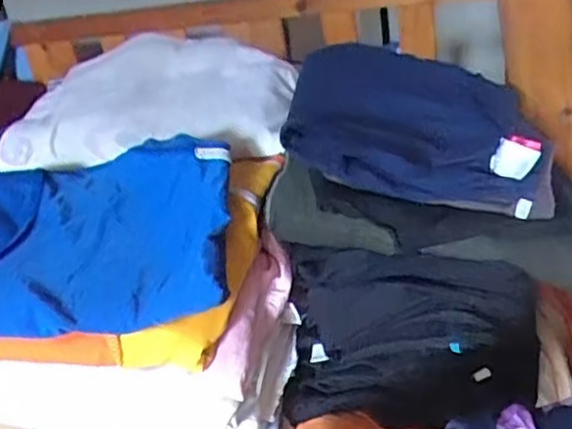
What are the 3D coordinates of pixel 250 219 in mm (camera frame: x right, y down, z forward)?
(-28, 4, 532)

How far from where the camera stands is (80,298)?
45.7 cm

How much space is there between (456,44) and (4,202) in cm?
154.0

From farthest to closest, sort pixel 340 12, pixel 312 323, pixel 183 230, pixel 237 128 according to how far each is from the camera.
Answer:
1. pixel 340 12
2. pixel 237 128
3. pixel 312 323
4. pixel 183 230

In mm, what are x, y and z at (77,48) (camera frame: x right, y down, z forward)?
(-430, -341, 1377)

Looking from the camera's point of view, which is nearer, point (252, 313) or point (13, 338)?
point (13, 338)

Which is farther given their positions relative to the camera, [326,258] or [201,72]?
[201,72]

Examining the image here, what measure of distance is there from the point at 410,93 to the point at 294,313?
214mm

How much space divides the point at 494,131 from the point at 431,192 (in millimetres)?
90

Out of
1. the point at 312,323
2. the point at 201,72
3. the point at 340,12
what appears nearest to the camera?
the point at 312,323

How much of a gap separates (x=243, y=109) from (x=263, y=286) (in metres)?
0.187

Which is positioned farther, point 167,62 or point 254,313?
point 167,62

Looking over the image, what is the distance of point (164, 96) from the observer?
0.646 meters

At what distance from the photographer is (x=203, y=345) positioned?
44.4 cm

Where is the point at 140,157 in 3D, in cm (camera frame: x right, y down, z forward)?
(-12.0, -4.7, 54.8)

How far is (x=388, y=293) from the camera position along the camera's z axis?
500mm

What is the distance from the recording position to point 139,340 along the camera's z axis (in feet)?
1.448

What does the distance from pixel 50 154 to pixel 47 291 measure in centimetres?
18.4

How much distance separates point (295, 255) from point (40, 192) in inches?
8.29

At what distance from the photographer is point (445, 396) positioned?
1.686 ft

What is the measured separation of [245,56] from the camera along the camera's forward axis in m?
0.723

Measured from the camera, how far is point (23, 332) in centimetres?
43.8

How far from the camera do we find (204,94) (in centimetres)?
65.5
